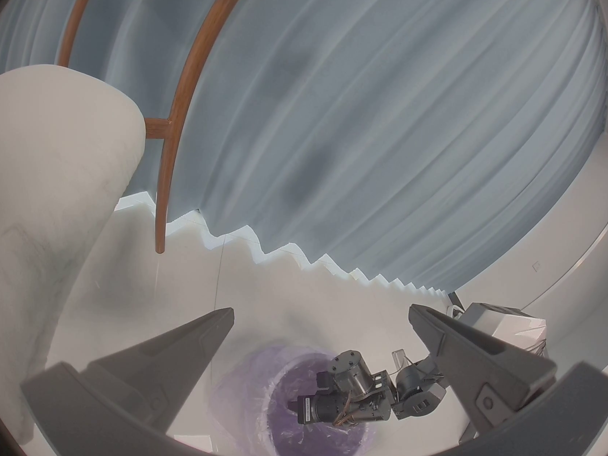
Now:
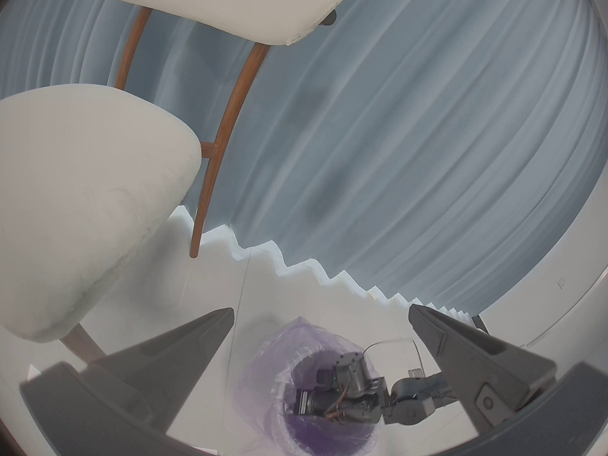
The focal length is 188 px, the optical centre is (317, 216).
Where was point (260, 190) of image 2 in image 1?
[231, 172]
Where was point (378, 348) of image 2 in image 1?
[362, 332]
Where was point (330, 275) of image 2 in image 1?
[311, 260]
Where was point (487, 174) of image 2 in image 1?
[478, 159]
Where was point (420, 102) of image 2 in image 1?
[419, 76]
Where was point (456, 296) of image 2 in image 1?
[435, 276]
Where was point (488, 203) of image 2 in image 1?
[475, 188]
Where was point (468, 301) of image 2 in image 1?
[446, 280]
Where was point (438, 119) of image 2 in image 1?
[434, 97]
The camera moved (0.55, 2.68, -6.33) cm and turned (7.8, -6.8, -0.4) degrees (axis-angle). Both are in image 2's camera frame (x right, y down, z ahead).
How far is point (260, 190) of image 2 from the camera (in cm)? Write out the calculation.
Match in image 1: (231, 172)
Lens distortion: small
With the camera's turn undone = (231, 172) rotated by (-7.8, 6.8, 0.4) degrees = (258, 199)
Shift in y = 199 − 190 = 9 px, too small to triangulate
Estimated depth ≈ 55.9 cm
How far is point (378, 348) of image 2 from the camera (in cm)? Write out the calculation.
Match in image 1: (362, 332)
Lens distortion: too large to triangulate
Estimated depth ≈ 68.3 cm
